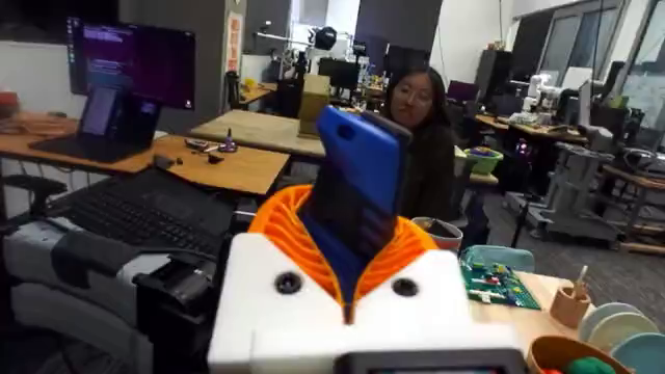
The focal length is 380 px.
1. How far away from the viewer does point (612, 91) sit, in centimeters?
Roughly 494.7 centimeters.
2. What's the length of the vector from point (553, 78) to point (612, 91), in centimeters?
Roughly 88.7 centimeters.
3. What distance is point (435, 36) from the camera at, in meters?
Roughly 6.402 meters.
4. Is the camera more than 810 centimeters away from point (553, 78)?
No.
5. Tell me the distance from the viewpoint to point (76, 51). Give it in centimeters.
Roughly 178.1 centimeters.
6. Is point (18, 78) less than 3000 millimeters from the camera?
Yes.
